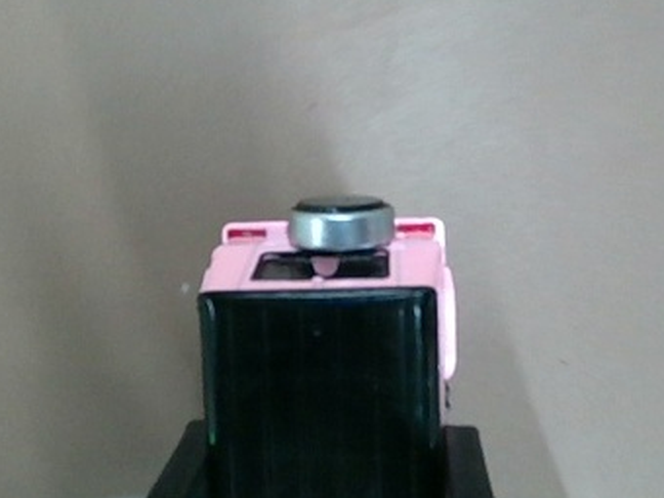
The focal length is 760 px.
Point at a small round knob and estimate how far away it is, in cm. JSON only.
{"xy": [336, 221], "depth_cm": 15.2}
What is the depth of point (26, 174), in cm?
27.0
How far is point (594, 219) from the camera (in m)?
0.289
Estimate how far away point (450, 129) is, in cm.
28.1
